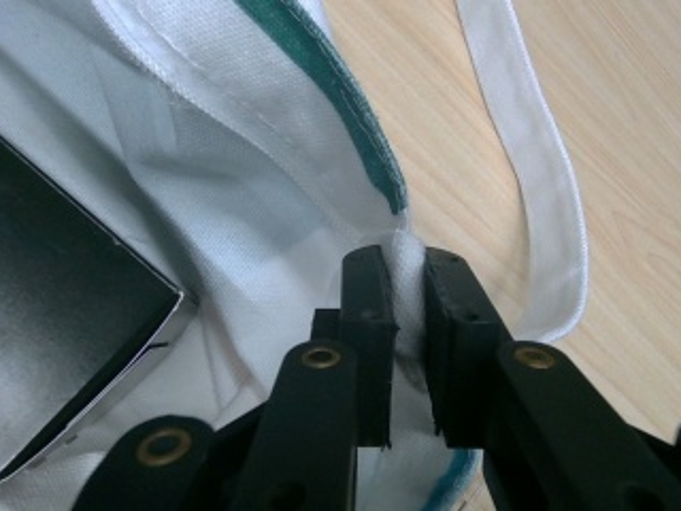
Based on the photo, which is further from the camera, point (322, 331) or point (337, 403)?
point (322, 331)

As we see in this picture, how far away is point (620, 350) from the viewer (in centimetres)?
19.7

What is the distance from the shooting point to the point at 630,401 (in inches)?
7.62

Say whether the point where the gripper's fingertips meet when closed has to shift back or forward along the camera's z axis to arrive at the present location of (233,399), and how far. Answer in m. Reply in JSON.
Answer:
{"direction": "forward", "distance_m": 0.033}

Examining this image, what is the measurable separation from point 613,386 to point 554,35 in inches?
6.56

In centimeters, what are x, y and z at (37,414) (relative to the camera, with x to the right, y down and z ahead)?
(-5.8, 3.1, 9.1)

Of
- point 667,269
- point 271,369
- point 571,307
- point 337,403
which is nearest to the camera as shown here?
point 337,403

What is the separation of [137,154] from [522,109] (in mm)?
152

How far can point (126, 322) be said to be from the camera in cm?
9.7

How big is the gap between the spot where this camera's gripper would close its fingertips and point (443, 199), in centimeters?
8.6

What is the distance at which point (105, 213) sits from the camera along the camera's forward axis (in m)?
0.144

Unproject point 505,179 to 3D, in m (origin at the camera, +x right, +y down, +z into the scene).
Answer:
(0.071, -0.033, 0.197)

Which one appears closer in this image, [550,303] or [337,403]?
[337,403]

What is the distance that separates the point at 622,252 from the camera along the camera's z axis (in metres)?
0.207

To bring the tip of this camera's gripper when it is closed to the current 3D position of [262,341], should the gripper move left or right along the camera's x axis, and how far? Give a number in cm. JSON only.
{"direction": "left", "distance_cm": 3.7}

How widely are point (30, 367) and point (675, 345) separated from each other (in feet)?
0.798

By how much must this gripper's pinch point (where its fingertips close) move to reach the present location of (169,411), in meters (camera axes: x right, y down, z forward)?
(-0.063, 0.039, 0.025)

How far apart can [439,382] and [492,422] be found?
0.012m

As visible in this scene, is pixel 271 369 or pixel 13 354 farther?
pixel 271 369

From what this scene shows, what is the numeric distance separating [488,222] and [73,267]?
0.496 feet

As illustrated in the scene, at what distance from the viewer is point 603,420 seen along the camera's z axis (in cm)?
5.6

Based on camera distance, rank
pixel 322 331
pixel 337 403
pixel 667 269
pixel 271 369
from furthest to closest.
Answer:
pixel 667 269 > pixel 271 369 > pixel 322 331 > pixel 337 403

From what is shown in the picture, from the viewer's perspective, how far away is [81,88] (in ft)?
0.504

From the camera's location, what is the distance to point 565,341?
191mm

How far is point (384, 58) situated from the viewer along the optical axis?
193 millimetres

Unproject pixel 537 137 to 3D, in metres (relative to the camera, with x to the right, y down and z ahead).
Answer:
(0.084, -0.050, 0.193)

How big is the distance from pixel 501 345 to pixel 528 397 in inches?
0.54
